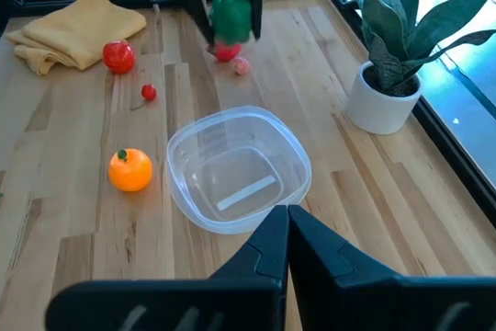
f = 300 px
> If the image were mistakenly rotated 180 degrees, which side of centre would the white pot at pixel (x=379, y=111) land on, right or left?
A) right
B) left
B)
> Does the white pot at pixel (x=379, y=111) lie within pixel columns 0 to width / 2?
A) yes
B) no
B)
